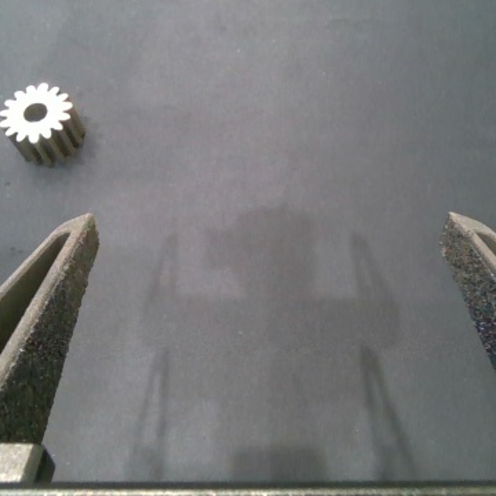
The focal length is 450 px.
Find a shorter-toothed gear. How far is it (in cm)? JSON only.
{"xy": [43, 126], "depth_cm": 25.4}
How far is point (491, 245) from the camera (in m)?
0.109
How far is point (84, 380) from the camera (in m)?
0.222
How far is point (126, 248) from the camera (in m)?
0.250
